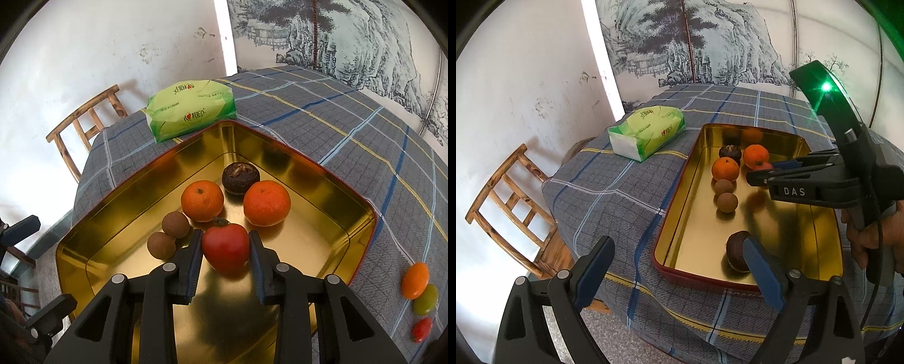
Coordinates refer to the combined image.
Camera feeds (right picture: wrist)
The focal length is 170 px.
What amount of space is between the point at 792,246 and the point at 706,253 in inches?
4.00

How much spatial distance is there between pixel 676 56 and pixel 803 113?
2.085ft

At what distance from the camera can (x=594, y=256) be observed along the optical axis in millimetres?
82

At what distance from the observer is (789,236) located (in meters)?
0.168

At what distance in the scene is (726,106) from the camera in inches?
17.55

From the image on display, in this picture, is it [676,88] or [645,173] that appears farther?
[676,88]

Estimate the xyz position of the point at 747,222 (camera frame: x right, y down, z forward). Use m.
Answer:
(0.082, 0.039, 0.192)

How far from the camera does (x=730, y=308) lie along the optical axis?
12.8 centimetres

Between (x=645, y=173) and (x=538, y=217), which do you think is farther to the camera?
(x=538, y=217)

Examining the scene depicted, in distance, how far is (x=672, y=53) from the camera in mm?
652

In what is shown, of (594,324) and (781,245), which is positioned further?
(594,324)

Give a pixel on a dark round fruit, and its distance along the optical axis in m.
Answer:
(737, 250), 0.140 m

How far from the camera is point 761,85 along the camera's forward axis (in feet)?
2.083

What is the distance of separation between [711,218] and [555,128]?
0.905 m

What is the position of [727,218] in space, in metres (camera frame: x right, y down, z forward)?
(0.058, 0.034, 0.200)

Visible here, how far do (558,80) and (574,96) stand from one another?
0.153 meters

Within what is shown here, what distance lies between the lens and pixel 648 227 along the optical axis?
0.197 meters

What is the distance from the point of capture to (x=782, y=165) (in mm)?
186
